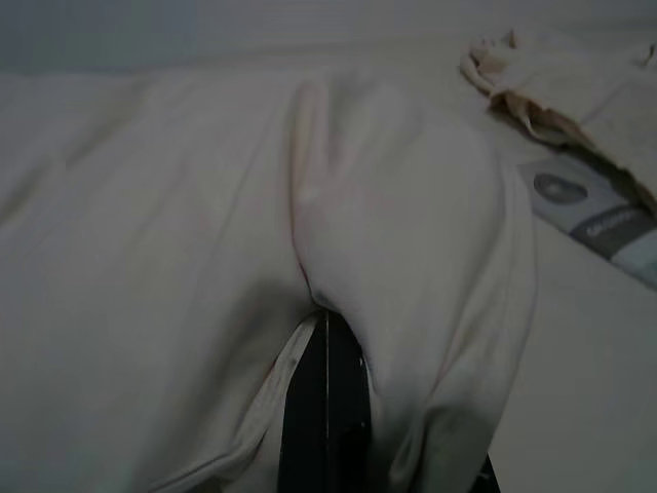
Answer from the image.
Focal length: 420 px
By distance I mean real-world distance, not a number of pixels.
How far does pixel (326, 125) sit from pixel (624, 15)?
about 983 mm
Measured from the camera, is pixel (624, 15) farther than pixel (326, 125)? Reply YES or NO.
YES
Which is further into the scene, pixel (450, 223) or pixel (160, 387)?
pixel (450, 223)
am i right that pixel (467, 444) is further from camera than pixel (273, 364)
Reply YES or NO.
NO
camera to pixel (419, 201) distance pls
about 111 mm
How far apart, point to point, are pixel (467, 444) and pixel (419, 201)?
about 61 mm
